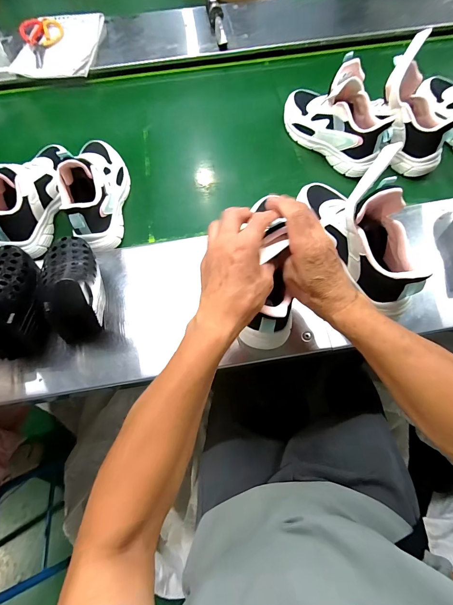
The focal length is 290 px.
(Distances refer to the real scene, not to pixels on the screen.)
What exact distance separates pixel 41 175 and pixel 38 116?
0.39 m

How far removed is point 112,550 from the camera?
22.2 cm

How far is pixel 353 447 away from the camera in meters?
0.53

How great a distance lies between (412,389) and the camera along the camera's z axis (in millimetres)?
291

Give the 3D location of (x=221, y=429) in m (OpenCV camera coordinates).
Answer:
(-0.011, 0.258, 0.581)

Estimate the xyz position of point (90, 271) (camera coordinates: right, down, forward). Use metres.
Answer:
(-0.186, -0.043, 0.392)

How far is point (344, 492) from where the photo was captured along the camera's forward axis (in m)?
0.46

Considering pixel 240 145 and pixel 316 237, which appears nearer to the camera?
pixel 316 237

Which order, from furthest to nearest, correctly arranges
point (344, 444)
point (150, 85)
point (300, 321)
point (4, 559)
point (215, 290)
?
1. point (4, 559)
2. point (150, 85)
3. point (344, 444)
4. point (300, 321)
5. point (215, 290)

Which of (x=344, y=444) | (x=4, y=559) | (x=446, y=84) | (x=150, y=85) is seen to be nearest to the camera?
(x=344, y=444)

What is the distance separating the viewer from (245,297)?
11.11 inches

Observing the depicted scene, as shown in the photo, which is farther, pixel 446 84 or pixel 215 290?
pixel 446 84

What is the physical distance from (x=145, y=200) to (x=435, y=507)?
3.896 feet

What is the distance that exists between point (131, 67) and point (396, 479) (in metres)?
1.06

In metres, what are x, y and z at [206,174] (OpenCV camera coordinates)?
(-0.044, -0.283, 0.633)

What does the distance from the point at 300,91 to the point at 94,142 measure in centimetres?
45.4

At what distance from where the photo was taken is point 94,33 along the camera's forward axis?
29.83 inches

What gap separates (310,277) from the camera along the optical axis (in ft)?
1.06

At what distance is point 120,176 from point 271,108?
0.42 m

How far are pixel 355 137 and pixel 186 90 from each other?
46.0 centimetres

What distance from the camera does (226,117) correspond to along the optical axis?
2.406 feet

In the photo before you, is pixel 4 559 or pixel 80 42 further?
pixel 4 559

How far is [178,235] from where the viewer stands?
1.804 feet
